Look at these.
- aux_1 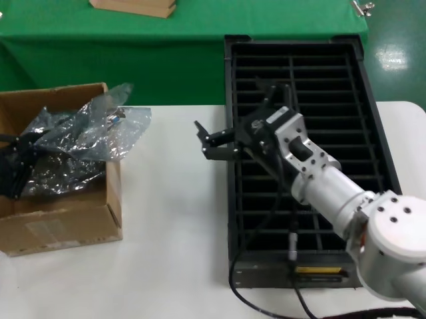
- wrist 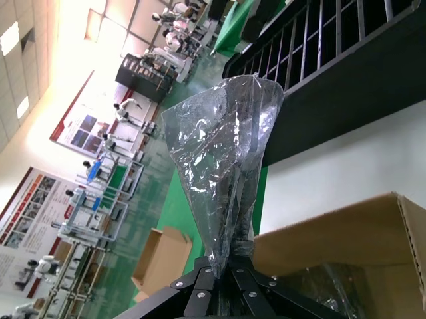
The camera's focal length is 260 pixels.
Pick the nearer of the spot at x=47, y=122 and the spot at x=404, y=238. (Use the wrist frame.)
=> spot at x=404, y=238
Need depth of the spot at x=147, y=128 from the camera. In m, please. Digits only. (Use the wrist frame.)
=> 7.39
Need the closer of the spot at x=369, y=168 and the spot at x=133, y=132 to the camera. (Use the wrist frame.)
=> spot at x=369, y=168
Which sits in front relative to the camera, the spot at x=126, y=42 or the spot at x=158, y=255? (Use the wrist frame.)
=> spot at x=158, y=255
